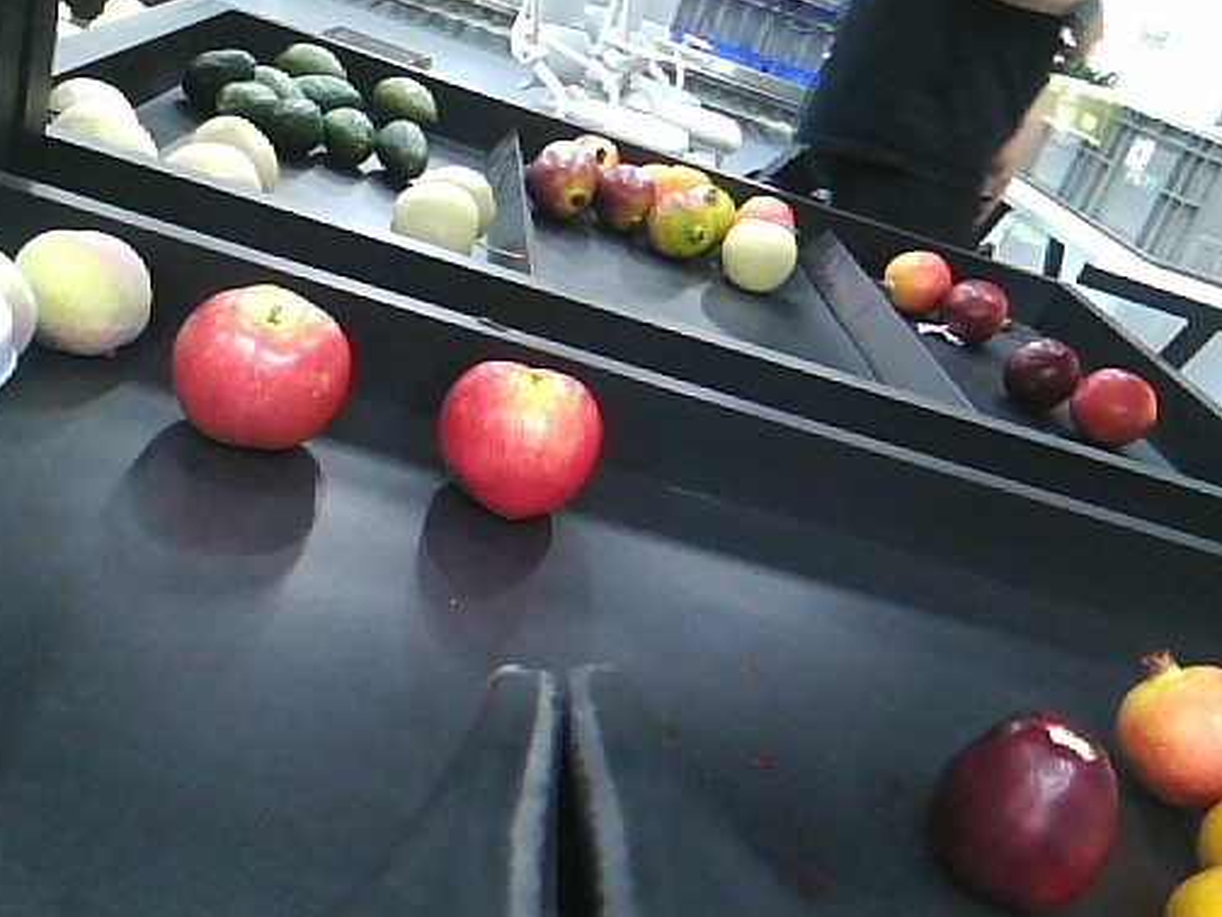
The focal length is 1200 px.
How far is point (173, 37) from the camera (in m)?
1.287
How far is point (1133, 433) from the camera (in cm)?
121.9
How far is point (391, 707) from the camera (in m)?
0.544
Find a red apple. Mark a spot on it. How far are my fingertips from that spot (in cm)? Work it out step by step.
Where the fingertips would meet: pixel (562, 757), depth ~ 12.0 cm
Red apple: pixel (260, 357), depth ~ 66.1 cm
Forward = object depth - fingertip depth = 66.1 - 12.0 = 54.1 cm
Right of the fingertips ~ -16.5 cm
Down from the fingertips ~ -8.5 cm
Distance = sqrt(forward**2 + right**2 + down**2) = sqrt(54.1**2 + (-16.5)**2 + (-8.5)**2) = 57.2 cm
